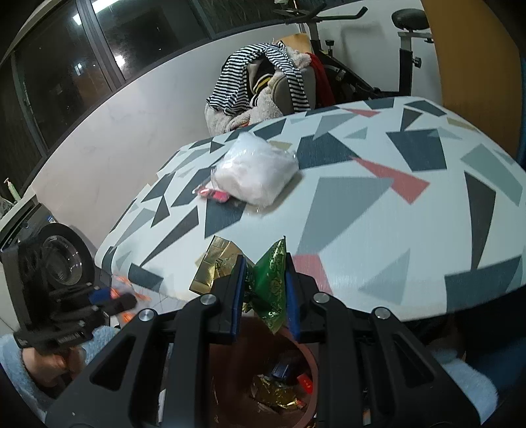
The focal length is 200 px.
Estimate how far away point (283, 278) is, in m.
0.106
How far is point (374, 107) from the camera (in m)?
0.427
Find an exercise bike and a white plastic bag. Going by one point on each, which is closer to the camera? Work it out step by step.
Exercise bike: pixel (347, 87), depth ≈ 94.8 cm
White plastic bag: pixel (254, 171), depth ≈ 26.9 cm
Compare the depths: 26.9 < 94.8
Closer to the camera: white plastic bag
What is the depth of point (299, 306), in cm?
7.4
